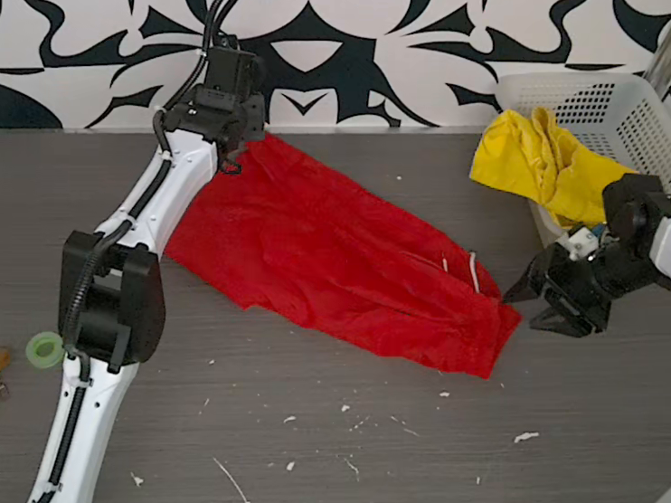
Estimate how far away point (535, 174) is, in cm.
101.7
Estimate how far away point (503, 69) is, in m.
1.203
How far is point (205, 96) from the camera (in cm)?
85.8
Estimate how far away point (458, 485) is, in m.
0.851
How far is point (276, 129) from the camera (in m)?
1.298
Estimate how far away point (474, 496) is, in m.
0.851
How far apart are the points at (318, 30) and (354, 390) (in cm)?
57.5
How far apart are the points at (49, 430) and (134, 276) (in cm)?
18.2
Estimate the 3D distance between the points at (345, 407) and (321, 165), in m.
0.442
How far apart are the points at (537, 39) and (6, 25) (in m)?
0.882
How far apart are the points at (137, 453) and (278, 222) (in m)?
0.414
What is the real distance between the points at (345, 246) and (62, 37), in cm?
57.9
